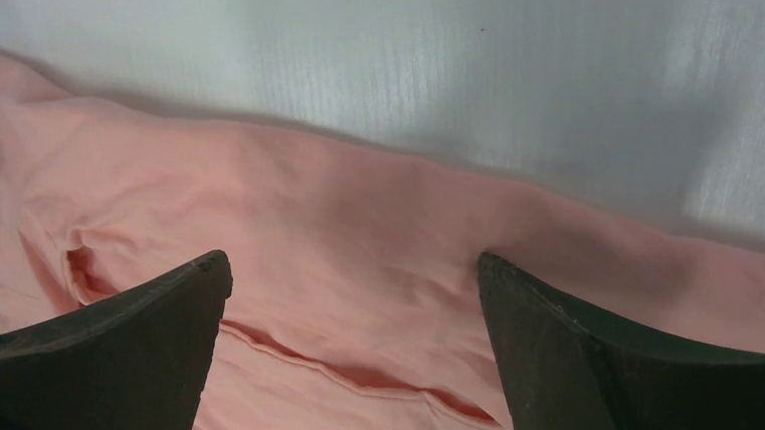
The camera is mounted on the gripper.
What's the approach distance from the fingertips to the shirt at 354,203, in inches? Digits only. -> 1.0
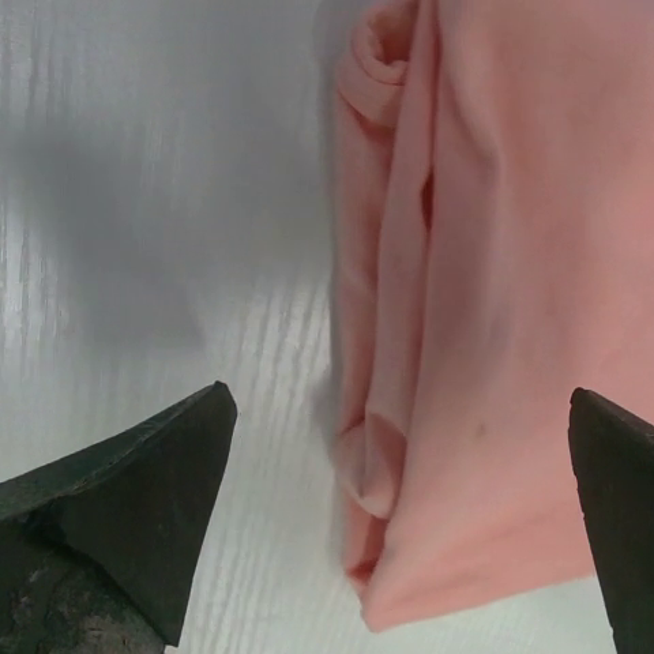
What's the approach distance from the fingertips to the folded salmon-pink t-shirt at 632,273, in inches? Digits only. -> 2.3
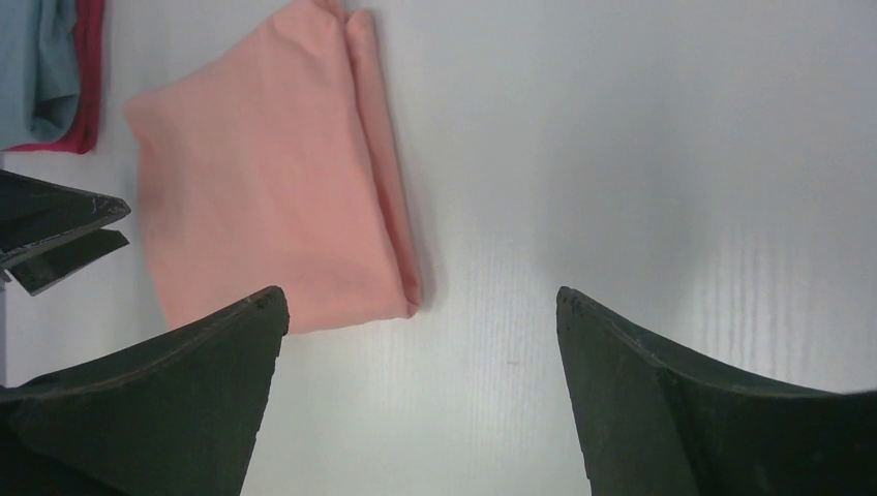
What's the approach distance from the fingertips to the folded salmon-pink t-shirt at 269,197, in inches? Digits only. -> 5.8
